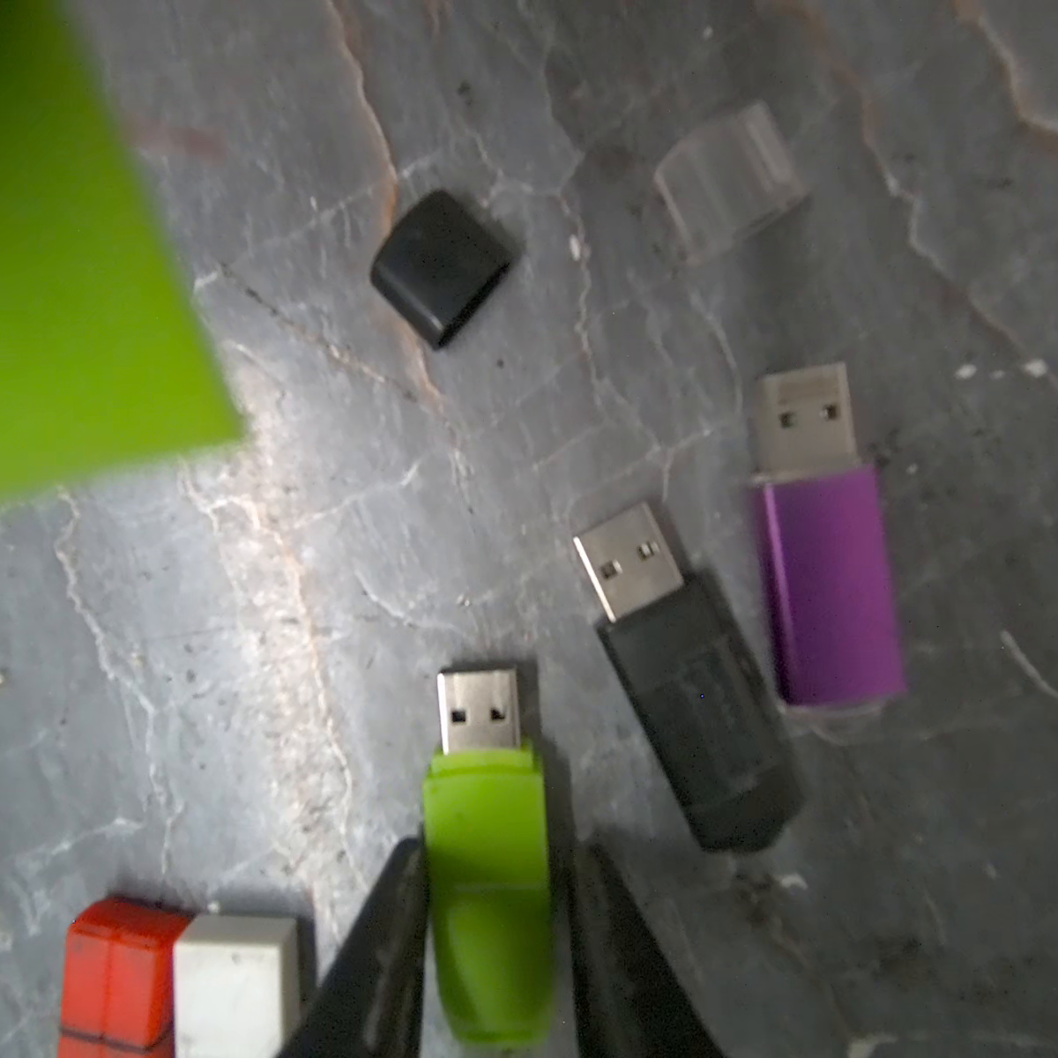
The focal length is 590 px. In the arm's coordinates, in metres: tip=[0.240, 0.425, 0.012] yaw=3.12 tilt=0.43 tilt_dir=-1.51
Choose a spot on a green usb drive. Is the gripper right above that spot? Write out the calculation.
Green usb drive: at (487, 872)
Going straight down, the gripper lands at: (509, 868)
Gap right in the image ~ -0.003 m
Gap up in the image ~ 0.003 m
Image right, in the arm's axes = (cos(yaw), sin(yaw)) = (cos(3.12), sin(3.12)) = (-1.000, 0.022)
Image up, in the arm's axes = (-sin(yaw), cos(yaw)) = (-0.022, -1.000)
Move = gap right * image right + gap up * image up = -0.003 * (-1.000, 0.022) + 0.003 * (-0.022, -1.000) = (0.003, -0.003) m
New position = tip + move = (0.240, 0.425) + (0.003, -0.003) = (0.243, 0.422) m
Length of the move = sqrt(0.003**2 + (-0.003)**2) = 0.004 m
Lined up (within 0.02 m)? 0.004 < 0.02, so yes
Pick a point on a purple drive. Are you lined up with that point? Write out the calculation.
Purple drive: at (830, 576)
Going straight down, the gripper lands at: (509, 868)
Gap right in the image ~ 0.046 m
Gap up in the image ~ 0.045 m
Image right, in the arm's axes = (cos(yaw), sin(yaw)) = (cos(3.12), sin(3.12)) = (-1.000, 0.022)
Image up, in the arm's axes = (-sin(yaw), cos(yaw)) = (-0.022, -1.000)
Move = gap right * image right + gap up * image up = 0.046 * (-1.000, 0.022) + 0.045 * (-0.022, -1.000) = (-0.047, -0.044) m
New position = tip + move = (0.240, 0.425) + (-0.047, -0.044) = (0.193, 0.381) m
Length of the move = sqrt((-0.047)**2 + (-0.044)**2) = 0.064 m
Lined up (within 0.02 m)? 0.064 >= 0.02, so no
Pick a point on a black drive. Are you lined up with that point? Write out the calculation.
Black drive: at (687, 697)
Going straight down, the gripper lands at: (509, 868)
Gap right in the image ~ 0.026 m
Gap up in the image ~ 0.029 m
Image right, in the arm's axes = (cos(yaw), sin(yaw)) = (cos(3.12), sin(3.12)) = (-1.000, 0.022)
Image up, in the arm's axes = (-sin(yaw), cos(yaw)) = (-0.022, -1.000)
Move = gap right * image right + gap up * image up = 0.026 * (-1.000, 0.022) + 0.029 * (-0.022, -1.000) = (-0.027, -0.028) m
New position = tip + move = (0.240, 0.425) + (-0.027, -0.028) = (0.213, 0.397) m
Length of the move = sqrt((-0.027)**2 + (-0.028)**2) = 0.039 m
Lined up (within 0.02 m)? 0.039 >= 0.02, so no
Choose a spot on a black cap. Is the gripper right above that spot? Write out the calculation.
Black cap: at (444, 264)
Going straight down, the gripper lands at: (509, 868)
Gap right in the image ~ -0.010 m
Gap up in the image ~ 0.086 m
Image right, in the arm's axes = (cos(yaw), sin(yaw)) = (cos(3.12), sin(3.12)) = (-1.000, 0.022)
Image up, in the arm's axes = (-sin(yaw), cos(yaw)) = (-0.022, -1.000)
Move = gap right * image right + gap up * image up = -0.010 * (-1.000, 0.022) + 0.086 * (-0.022, -1.000) = (0.008, -0.086) m
New position = tip + move = (0.240, 0.425) + (0.008, -0.086) = (0.248, 0.339) m
Length of the move = sqrt(0.008**2 + (-0.086)**2) = 0.086 m
Lined up (within 0.02 m)? 0.086 >= 0.02, so no
